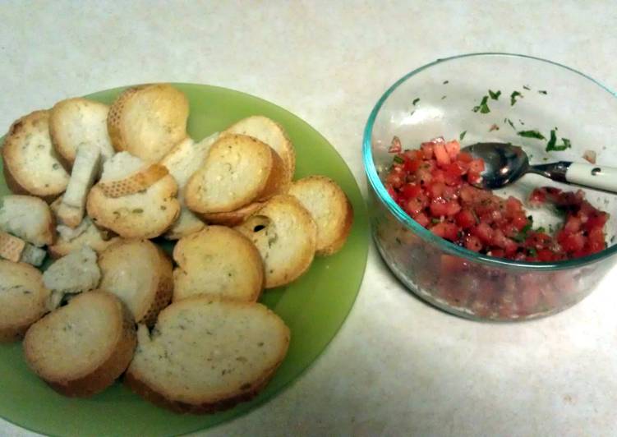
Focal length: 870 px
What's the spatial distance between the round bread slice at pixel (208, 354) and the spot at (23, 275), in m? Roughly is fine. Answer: 0.12 m
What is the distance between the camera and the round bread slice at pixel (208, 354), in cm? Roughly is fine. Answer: 47 cm
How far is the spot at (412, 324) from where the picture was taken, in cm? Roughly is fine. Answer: 50 cm
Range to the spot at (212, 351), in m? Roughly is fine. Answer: 0.47 m
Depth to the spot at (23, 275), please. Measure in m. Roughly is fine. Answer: 0.49 m
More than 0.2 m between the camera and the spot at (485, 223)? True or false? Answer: True
